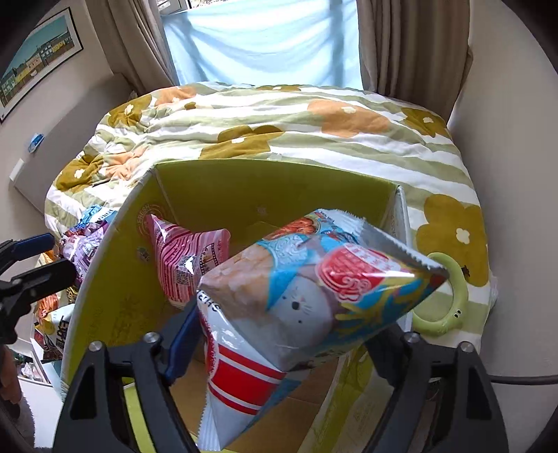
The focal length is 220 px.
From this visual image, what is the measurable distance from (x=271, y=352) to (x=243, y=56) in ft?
4.883

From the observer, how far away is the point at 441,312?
345 millimetres

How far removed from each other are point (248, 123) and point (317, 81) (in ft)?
2.297

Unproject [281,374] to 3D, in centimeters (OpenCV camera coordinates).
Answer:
(0.1, 5.0, 6.8)

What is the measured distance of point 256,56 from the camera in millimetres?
952

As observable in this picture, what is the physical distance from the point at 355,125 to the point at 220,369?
773mm

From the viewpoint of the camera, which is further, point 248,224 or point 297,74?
point 297,74

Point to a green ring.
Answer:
[450,296]

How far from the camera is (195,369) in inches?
8.11

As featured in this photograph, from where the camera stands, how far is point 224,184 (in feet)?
0.665

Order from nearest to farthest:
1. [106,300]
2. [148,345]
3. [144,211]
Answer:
1. [148,345]
2. [106,300]
3. [144,211]

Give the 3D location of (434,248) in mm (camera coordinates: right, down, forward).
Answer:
(372, 26, 416)

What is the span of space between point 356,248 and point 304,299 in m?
0.026

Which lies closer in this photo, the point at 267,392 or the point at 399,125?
the point at 267,392

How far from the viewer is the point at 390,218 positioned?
167mm

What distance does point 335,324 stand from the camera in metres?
0.062

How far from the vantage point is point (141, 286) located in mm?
211

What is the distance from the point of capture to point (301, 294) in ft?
0.216
